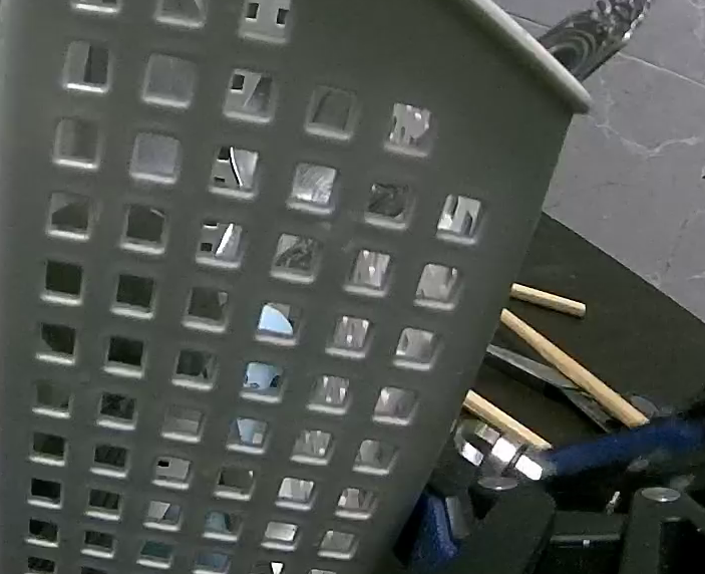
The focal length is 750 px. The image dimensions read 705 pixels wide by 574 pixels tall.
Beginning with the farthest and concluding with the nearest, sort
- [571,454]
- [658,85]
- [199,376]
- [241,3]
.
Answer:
[658,85], [571,454], [199,376], [241,3]

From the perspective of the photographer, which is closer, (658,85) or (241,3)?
(241,3)

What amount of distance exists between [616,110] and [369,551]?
517 mm

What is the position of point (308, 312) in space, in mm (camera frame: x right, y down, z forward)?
(-5, 3, 88)

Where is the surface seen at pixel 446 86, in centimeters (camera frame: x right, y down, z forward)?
(1.0, -2.1, 7.6)

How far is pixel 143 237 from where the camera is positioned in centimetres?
8.0

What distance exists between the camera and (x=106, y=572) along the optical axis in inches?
3.96

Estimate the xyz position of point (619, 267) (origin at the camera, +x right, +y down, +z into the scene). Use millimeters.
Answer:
(200, -13, 536)

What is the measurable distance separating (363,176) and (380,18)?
0.056ft

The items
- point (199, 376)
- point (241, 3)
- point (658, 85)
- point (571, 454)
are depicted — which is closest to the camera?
point (241, 3)

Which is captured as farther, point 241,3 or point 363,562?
point 363,562

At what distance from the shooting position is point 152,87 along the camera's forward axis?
0.238ft

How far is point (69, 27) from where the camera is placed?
6.8 centimetres

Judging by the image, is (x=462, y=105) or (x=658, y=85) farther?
(x=658, y=85)

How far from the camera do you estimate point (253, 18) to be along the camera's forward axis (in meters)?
0.071

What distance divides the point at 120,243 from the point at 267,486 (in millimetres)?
40

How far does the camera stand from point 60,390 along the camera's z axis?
9.0 cm

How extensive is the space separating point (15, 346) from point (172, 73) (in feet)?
0.127

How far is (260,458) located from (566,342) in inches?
12.40

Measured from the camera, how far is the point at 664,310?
480mm

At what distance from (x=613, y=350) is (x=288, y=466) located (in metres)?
0.332

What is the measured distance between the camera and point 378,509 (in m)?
0.102

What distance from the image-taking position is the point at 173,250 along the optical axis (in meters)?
0.081
